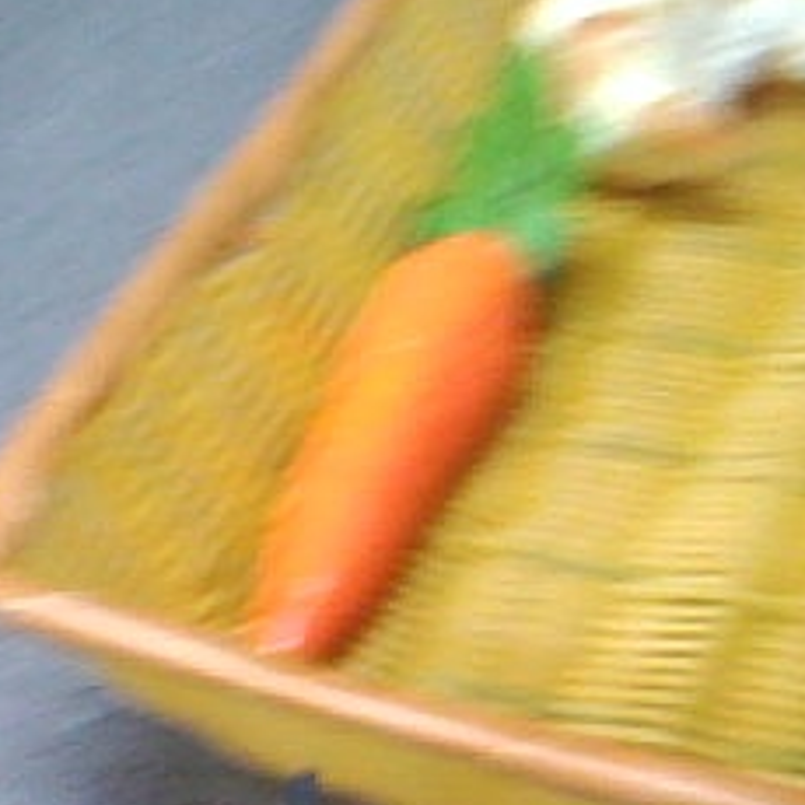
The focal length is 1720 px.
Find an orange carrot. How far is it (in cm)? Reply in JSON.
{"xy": [439, 348], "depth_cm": 40.1}
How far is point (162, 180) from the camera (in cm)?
54.3
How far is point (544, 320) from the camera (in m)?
0.462
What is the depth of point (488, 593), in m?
0.384
